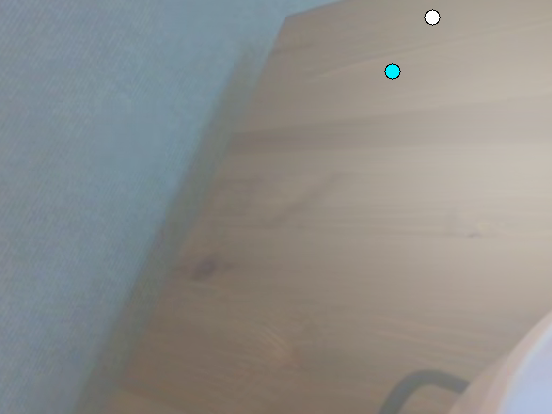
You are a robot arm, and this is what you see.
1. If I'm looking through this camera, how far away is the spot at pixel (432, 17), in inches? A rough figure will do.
19 in
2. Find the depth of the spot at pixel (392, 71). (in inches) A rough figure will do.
19 in
